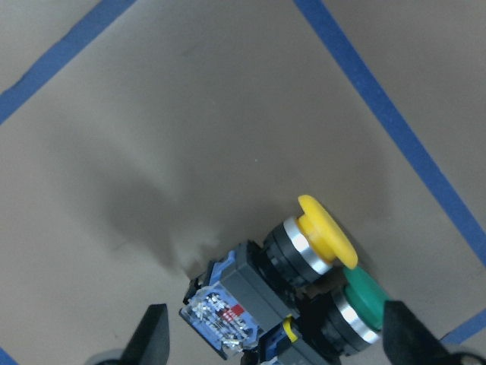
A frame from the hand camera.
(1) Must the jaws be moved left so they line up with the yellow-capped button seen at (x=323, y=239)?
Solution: No
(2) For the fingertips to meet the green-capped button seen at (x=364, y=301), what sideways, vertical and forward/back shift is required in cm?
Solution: 4.2 cm right, 0.4 cm up, 0.1 cm forward
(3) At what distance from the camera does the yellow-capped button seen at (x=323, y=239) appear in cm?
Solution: 15.5 cm
